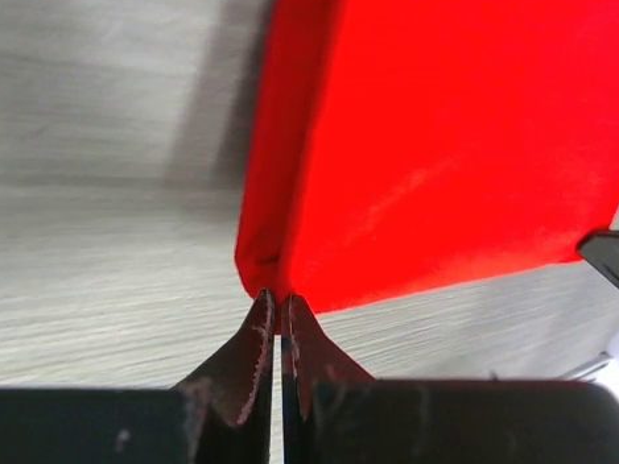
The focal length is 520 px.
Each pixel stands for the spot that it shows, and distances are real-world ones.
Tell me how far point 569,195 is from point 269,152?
17.2 centimetres

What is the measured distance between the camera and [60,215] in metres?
0.13

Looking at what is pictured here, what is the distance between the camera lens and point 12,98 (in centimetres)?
11.3

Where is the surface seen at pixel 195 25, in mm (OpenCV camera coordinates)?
(-29, -52, 129)

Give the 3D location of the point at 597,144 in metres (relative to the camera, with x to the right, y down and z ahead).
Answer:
(0.137, -0.042, 0.249)

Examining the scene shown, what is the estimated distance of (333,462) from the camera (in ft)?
0.11

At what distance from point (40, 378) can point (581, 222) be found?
258 millimetres

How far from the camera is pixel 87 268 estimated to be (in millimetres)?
148

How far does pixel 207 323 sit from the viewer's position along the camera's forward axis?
0.19 metres

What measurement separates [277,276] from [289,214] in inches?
0.79

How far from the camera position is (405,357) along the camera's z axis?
318 millimetres

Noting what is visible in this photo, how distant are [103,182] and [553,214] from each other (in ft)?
0.69

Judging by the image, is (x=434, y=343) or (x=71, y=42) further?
(x=434, y=343)

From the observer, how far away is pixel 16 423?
1.23 inches

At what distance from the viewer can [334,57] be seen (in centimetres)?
15.1

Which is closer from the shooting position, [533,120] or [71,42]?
[71,42]

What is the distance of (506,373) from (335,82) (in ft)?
1.32

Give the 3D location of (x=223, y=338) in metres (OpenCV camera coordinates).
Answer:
(-0.034, 0.042, 0.203)

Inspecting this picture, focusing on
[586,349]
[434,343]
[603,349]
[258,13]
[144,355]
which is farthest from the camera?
[603,349]

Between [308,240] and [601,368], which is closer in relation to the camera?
[308,240]

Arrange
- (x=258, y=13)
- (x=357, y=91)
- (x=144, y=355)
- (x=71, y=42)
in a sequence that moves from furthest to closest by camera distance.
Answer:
(x=144, y=355) → (x=357, y=91) → (x=258, y=13) → (x=71, y=42)

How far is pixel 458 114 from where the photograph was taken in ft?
0.62

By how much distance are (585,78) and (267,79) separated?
15.2 centimetres
